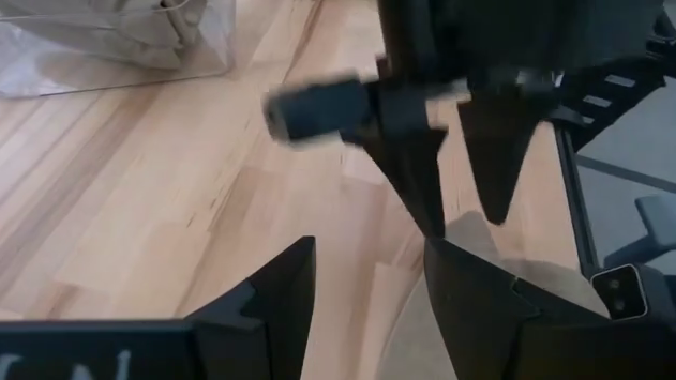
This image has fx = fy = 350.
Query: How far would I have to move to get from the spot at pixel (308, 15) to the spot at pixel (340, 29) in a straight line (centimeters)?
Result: 5 cm.
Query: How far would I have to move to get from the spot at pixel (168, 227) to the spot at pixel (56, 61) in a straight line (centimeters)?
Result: 21 cm.
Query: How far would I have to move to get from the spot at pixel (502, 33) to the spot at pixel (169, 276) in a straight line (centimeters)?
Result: 26 cm.
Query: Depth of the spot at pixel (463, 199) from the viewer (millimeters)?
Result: 348 mm.
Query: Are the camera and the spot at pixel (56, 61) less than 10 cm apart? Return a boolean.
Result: False
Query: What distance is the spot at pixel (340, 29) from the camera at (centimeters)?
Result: 47 cm.
